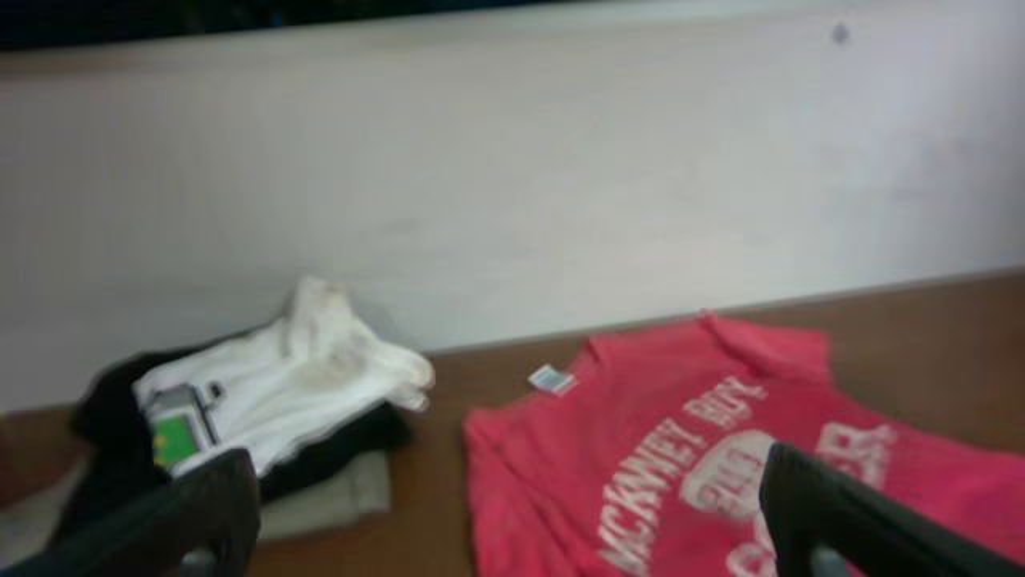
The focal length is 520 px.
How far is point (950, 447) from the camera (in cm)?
43.8
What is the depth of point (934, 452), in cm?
43.5
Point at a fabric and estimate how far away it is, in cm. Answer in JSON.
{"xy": [617, 465], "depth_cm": 45.4}
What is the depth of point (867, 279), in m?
0.726
